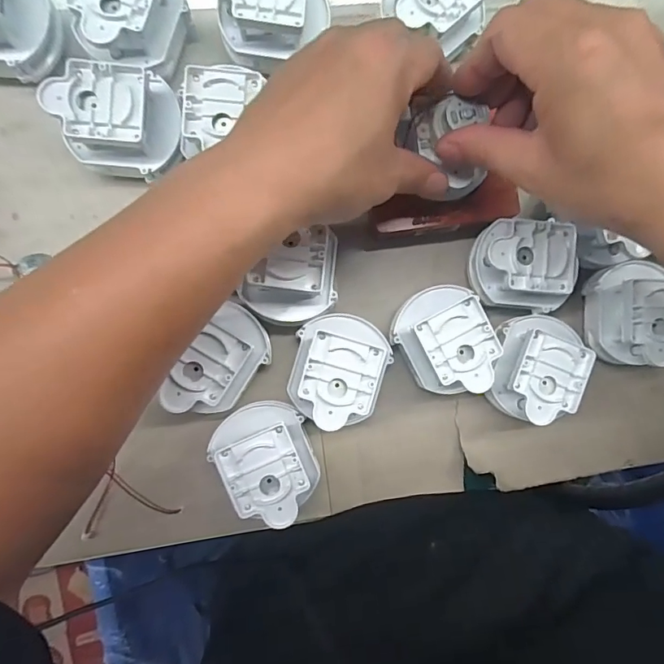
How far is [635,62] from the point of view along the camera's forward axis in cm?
18.4

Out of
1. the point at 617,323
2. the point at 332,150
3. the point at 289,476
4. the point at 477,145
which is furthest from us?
the point at 617,323

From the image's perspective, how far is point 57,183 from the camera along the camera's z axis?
0.328 metres

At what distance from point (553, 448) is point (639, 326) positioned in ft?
0.334

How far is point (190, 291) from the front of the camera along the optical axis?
7.42 inches

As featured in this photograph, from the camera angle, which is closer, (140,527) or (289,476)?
(289,476)

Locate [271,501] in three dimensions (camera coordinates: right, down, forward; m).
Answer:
(-0.035, 0.099, 0.278)

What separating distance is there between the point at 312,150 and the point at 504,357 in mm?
190

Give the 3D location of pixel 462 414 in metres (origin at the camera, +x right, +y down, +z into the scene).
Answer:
(0.094, 0.060, 0.333)

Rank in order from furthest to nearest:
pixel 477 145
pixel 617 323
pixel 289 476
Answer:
pixel 617 323, pixel 289 476, pixel 477 145

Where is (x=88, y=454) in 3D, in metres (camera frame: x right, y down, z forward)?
(-0.106, 0.054, 0.214)

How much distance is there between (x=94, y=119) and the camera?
28.3 cm

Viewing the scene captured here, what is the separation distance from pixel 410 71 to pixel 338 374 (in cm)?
16.2

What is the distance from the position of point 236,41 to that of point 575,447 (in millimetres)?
357

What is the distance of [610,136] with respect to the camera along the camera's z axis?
0.189 metres

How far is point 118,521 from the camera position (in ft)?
1.075

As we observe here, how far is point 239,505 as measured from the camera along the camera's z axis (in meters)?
0.276

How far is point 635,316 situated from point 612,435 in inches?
3.71

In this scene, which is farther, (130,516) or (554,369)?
(130,516)

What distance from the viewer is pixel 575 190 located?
0.691 feet

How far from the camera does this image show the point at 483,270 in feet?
1.029

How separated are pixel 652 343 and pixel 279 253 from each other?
24.3 centimetres

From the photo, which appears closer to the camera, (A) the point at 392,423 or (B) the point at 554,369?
(B) the point at 554,369
